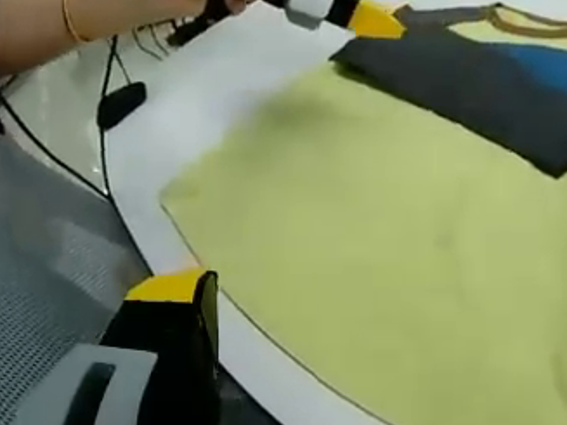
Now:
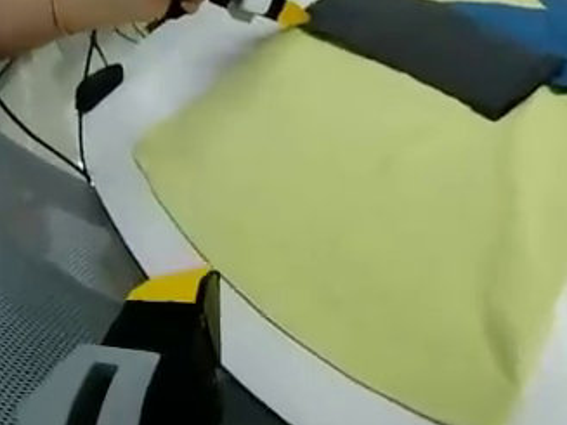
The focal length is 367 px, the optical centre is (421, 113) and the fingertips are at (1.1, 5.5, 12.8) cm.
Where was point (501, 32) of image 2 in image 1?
[549, 78]
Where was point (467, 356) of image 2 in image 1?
[536, 415]
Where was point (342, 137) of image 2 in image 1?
[390, 187]
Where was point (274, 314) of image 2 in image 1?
[330, 379]
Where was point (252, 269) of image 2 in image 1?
[298, 325]
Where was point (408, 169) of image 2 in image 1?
[463, 224]
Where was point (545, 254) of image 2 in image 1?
out of view
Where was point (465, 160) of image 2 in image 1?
[526, 220]
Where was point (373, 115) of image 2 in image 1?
[423, 165]
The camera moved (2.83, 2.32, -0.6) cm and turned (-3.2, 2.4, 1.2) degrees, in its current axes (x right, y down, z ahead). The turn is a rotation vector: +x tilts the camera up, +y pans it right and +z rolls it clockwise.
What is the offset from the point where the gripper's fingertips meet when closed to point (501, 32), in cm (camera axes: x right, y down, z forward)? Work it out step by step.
In image 1: (549, 78)
Lens distortion: too large to triangulate
Depth: about 34.0 cm
Right of the camera: about 7.7 cm
Down from the camera: about -7.8 cm
From the fingertips = (right, down, depth) - fingertips = (7.7, -7.8, 34.0) - (1.1, 5.5, 12.8) = (6.6, -13.3, 21.2) cm
Between the fingers? no
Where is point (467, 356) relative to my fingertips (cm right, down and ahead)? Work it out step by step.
In image 1: (536, 415)
Lens distortion: too large to triangulate
Depth: about 14.5 cm
Right of the camera: about 2.2 cm
Down from the camera: about 11.5 cm
From the fingertips = (right, down, depth) - fingertips = (2.2, 11.5, 14.5) - (1.1, 5.5, 12.8) = (1.1, 6.0, 1.7) cm
Between the fingers? no
